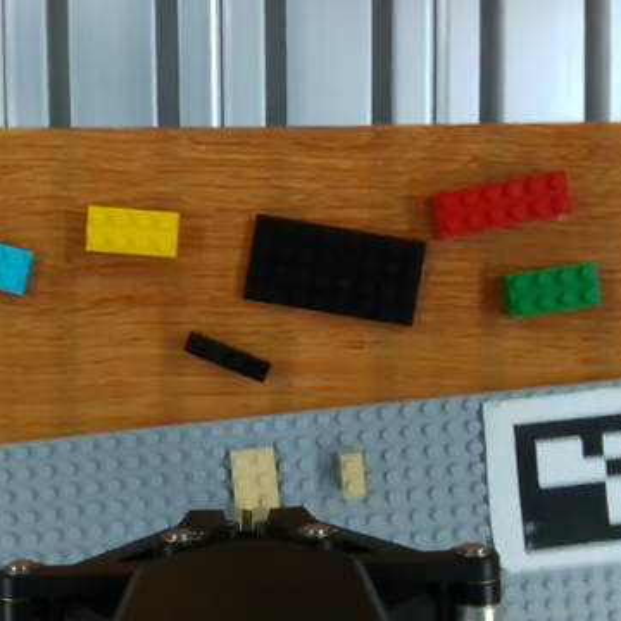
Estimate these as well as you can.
the black block near (337,269) measured width = 3.0 centimeters
estimated width of the green Lego block near (554,290) = 1.5 centimeters
the red block near (516,200) width across = 1.5 centimeters
